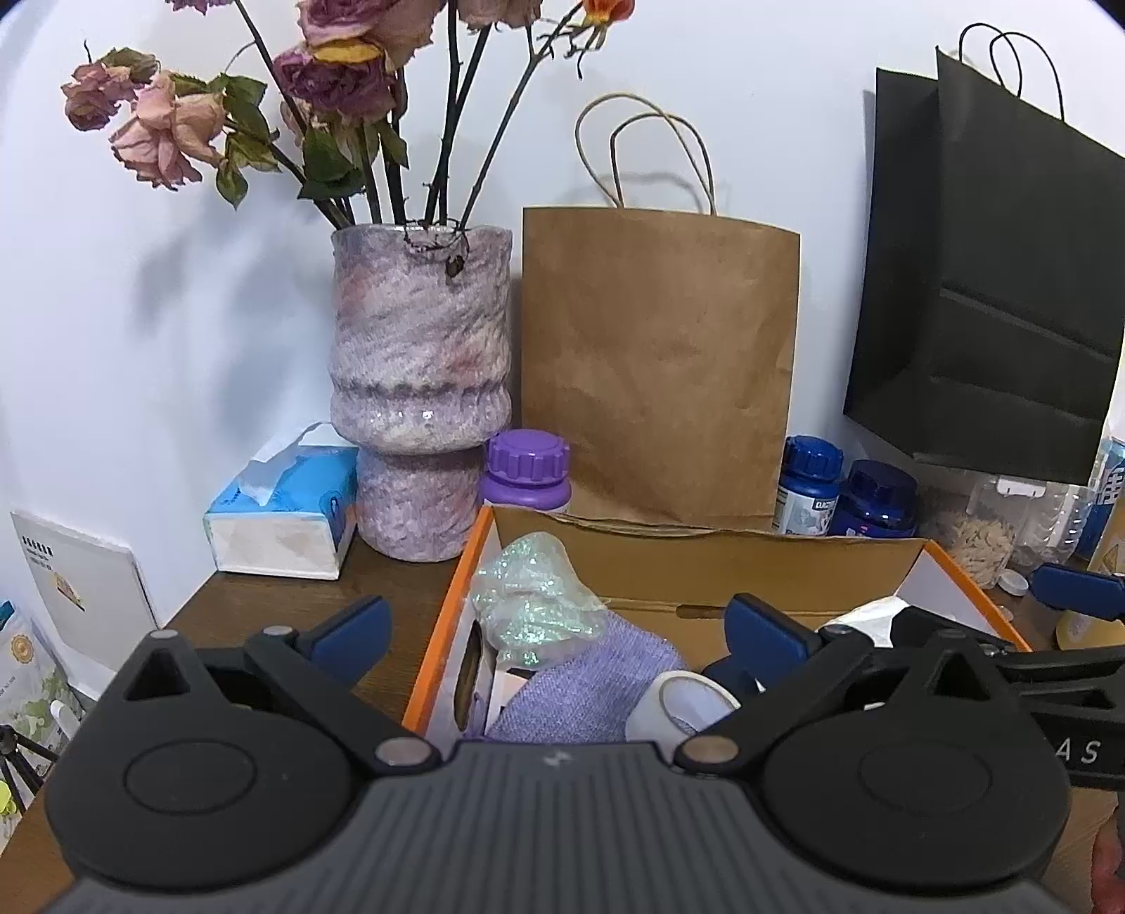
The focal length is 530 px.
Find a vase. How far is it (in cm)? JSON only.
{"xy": [420, 353], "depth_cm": 30.5}
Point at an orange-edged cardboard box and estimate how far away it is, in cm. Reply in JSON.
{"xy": [669, 578], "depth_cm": 34.1}
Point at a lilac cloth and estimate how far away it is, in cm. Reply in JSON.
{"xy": [583, 699], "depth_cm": 22.9}
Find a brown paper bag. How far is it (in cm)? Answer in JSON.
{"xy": [661, 322], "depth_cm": 34.2}
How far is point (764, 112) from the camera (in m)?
0.333
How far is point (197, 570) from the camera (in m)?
0.556
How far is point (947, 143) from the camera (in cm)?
24.0
